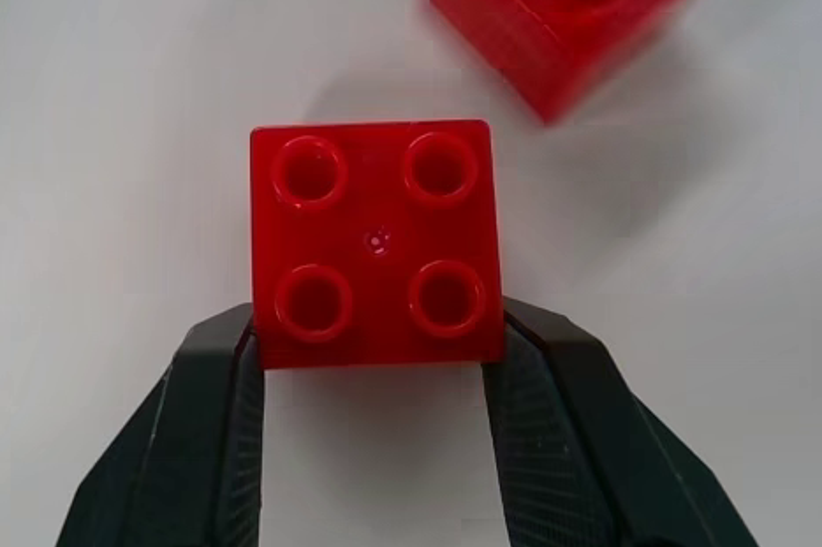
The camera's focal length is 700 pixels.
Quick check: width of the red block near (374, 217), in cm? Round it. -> ~3 centimeters
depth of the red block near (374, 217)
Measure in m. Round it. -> ~0.09 meters
